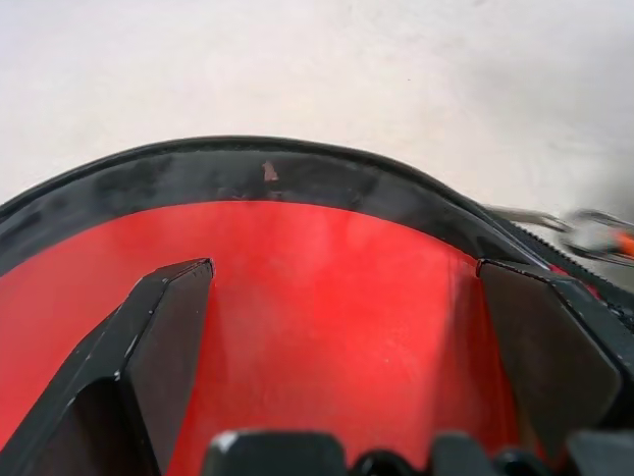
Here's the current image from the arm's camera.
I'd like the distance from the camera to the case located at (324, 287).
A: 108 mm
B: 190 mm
A
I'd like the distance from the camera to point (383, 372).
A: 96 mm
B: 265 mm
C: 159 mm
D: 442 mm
A
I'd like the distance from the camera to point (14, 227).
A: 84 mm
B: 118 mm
B
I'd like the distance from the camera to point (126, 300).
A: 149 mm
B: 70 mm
B
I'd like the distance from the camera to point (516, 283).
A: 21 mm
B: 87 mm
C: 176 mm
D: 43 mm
B
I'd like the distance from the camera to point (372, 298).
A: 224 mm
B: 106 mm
B
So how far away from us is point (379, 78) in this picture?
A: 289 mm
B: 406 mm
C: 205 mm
C
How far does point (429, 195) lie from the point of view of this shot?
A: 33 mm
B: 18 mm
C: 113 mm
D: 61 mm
C
